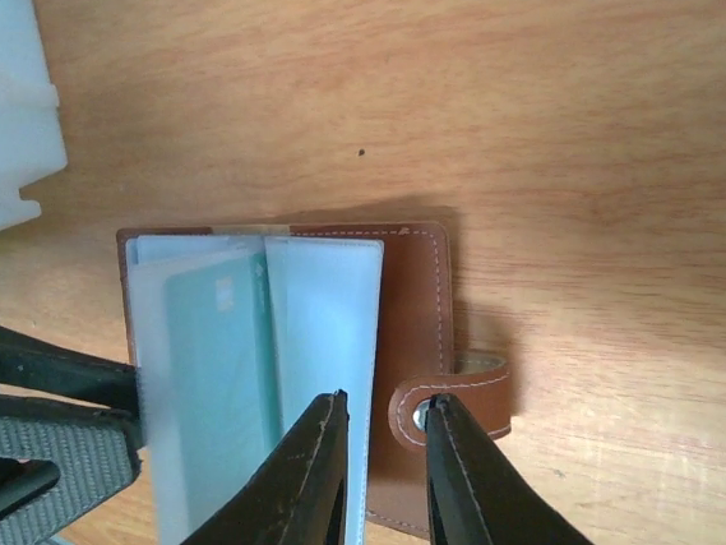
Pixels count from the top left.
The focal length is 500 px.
Work out how far the gripper fingertips are from the card holder near column 419, row 364. Looks like 2.6 in.
Give the along-axis distance from the fingertip plane to the teal credit card near column 217, row 304. The teal credit card near column 217, row 304: 2.3 in.
For the teal credit card near column 217, row 304, what's the left/right correction for the gripper? Around 2.0 in to the left.
